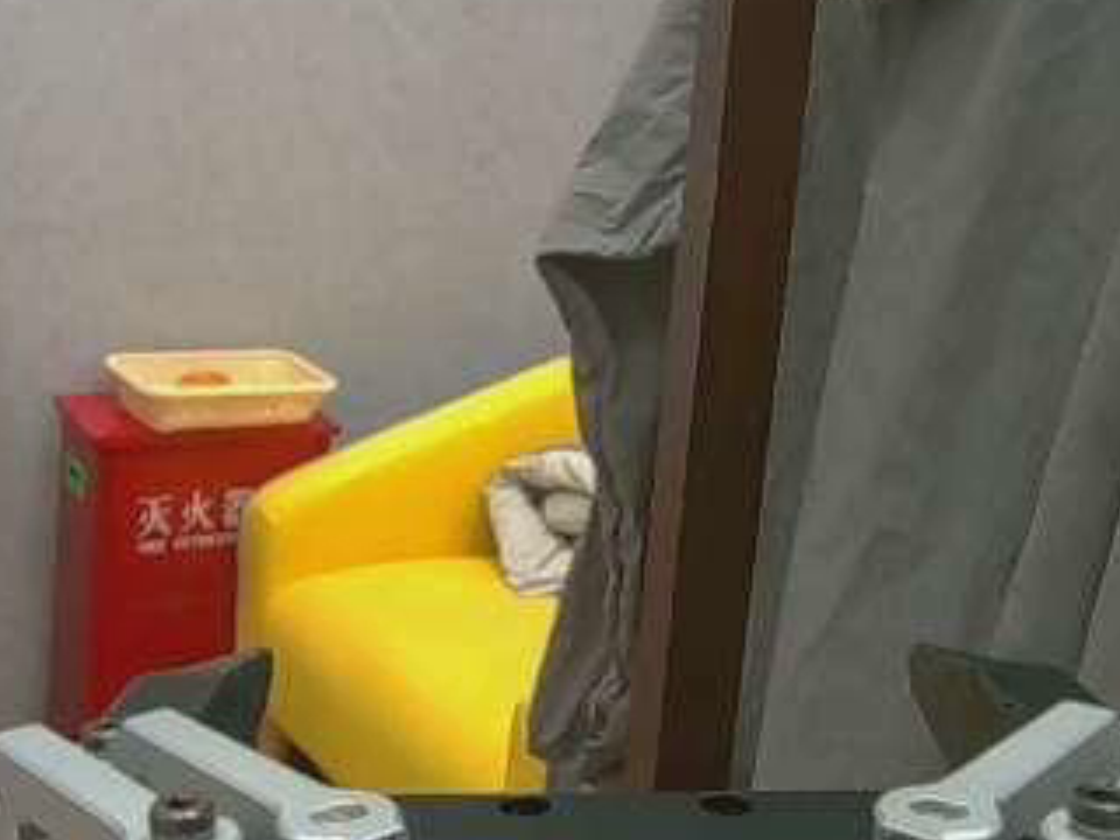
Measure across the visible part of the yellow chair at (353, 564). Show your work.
True size ~ 36.7 cm
Opposite edges: (244, 554), (502, 578)
Size in pixels = sqrt((502 - 244)**2 + (578 - 554)**2) = 259 px
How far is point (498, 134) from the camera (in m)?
2.274
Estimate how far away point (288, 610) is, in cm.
190.9
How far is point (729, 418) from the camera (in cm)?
59.4
